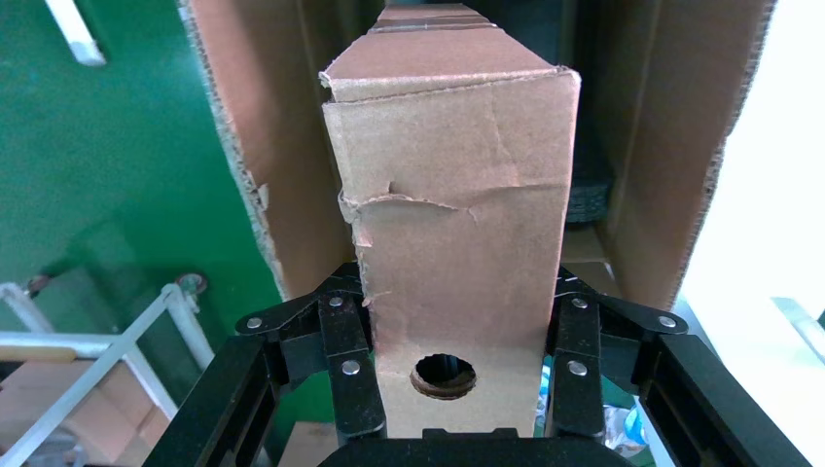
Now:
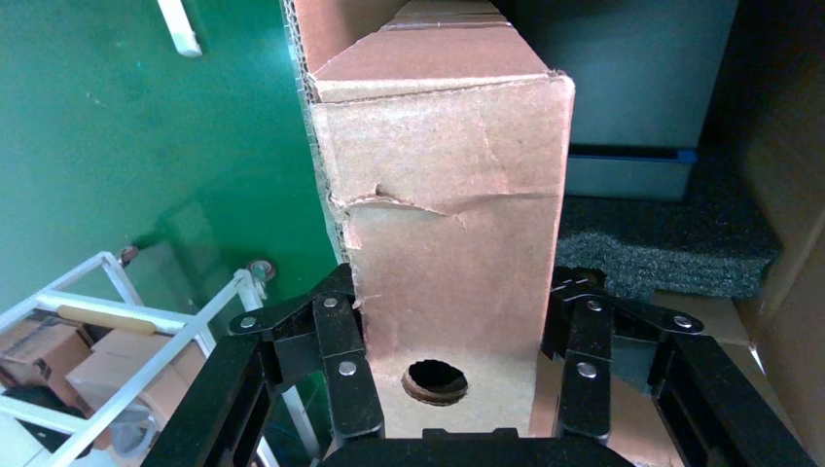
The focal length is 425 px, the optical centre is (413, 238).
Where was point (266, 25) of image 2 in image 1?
[173, 32]
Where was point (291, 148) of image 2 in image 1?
[211, 155]
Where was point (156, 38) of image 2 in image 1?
[50, 48]
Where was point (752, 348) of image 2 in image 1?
[607, 263]
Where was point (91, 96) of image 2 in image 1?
out of view
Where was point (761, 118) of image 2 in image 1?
[597, 81]
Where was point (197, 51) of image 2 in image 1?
[100, 60]
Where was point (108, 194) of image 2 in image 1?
[5, 220]
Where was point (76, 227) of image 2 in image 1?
out of view
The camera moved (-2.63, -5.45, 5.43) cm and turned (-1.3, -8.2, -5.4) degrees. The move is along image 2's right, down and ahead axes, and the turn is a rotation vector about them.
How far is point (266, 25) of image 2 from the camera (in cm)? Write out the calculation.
In image 1: (173, 32)
Lens distortion: small
With the camera's turn undone = (173, 32) rotated by (1.3, 8.2, 5.4) degrees = (265, 16)
Shift in y = 16 − 25 = -9 px, too small to triangulate
Depth ≈ 104.6 cm
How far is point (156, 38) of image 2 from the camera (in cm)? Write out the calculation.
In image 1: (50, 48)
Lens distortion: small
With the camera's turn undone = (50, 48) rotated by (1.3, 8.2, 5.4) degrees = (159, 28)
Shift in y = 28 − 38 = -10 px
Pixels from centre = 28 − 238 = -210 px
Depth = (focal length × move down − pixels from centre × move ahead) / shift = (425 × (-5.45) − (-210) × 5.43) / (-10) = (-2316.25 − (-1140.3)) / (-10) = -1175.95 / (-10) = 117.6 cm
